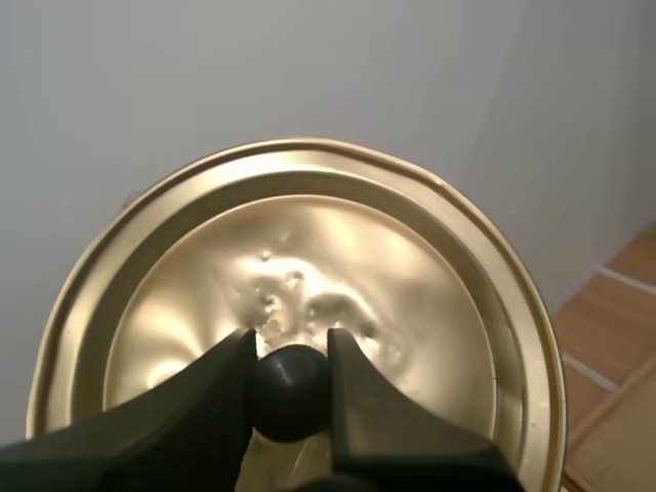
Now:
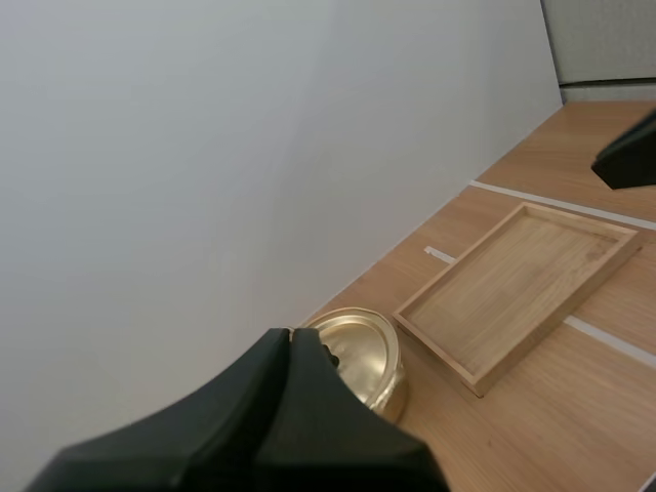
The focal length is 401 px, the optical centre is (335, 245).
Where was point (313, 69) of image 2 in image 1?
[459, 175]
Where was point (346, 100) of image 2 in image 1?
[488, 202]
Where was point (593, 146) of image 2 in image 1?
out of view
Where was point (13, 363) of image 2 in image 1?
out of view
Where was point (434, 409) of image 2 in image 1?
out of view
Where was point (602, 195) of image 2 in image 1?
out of view
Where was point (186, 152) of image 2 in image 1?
hidden
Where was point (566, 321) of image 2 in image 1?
out of view
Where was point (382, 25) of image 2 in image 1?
[533, 116]
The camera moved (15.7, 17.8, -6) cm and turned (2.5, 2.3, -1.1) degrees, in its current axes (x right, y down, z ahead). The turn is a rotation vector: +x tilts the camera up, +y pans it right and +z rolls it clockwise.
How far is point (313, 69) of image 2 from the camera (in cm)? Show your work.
In image 1: (459, 175)
Lens distortion: small
With the camera's turn undone = (459, 175) rotated by (-2.5, -2.3, 1.1) degrees = (442, 196)
Shift in x = 442 − 313 = 129 px
Pixels from centre = 442 − 335 = 107 px
Depth = (focal length × move right − pixels from centre × move ahead) ÷ shift = (401 × 15.7 − 107 × (-6)) ÷ 129 = (6295.7 − (-642)) ÷ 129 = 6937.7 ÷ 129 = 53.8 cm
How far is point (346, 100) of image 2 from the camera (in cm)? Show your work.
In image 1: (488, 202)
Lens distortion: small
With the camera's turn undone = (488, 202) rotated by (-2.5, -2.3, 1.1) degrees = (470, 223)
Shift in x = 470 − 346 = 124 px
Pixels from centre = 470 − 335 = 135 px
Depth = (focal length × move right − pixels from centre × move ahead) ÷ shift = (401 × 15.7 − 135 × (-6)) ÷ 124 = (6295.7 − (-810)) ÷ 124 = 7105.7 ÷ 124 = 57.3 cm
